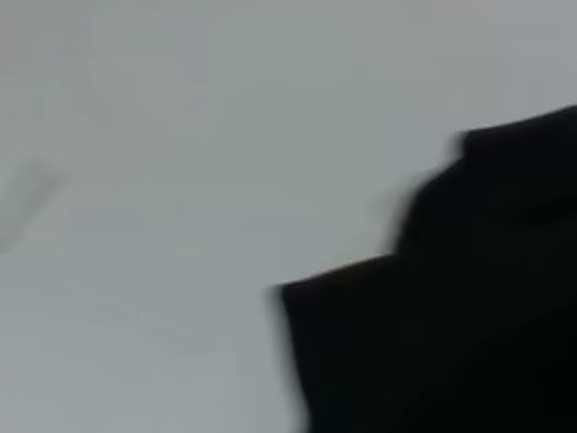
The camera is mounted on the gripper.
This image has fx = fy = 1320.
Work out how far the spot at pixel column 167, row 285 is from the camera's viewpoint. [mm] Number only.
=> 326
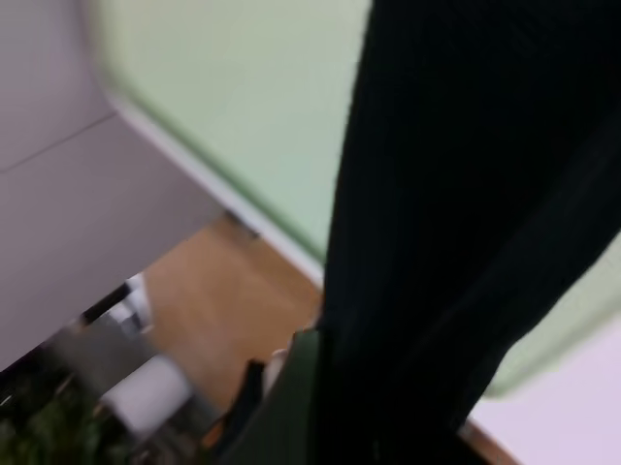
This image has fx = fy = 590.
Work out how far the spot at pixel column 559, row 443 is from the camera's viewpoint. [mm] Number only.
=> 402
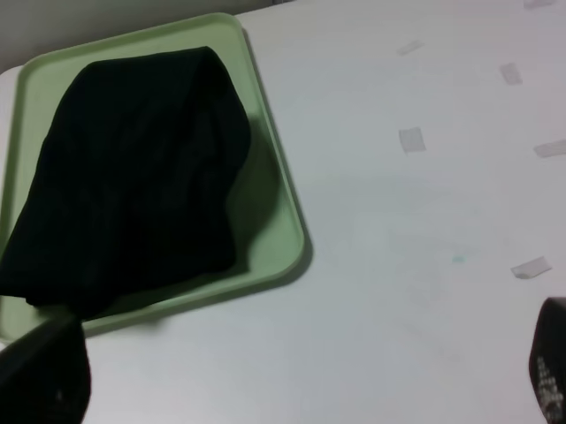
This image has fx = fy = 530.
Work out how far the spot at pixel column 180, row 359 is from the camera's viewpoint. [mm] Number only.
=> 301
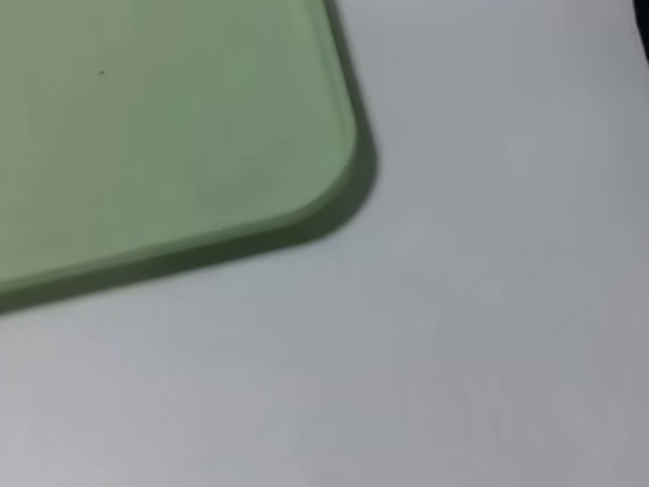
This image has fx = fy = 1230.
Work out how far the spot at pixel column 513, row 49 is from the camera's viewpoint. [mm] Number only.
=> 426
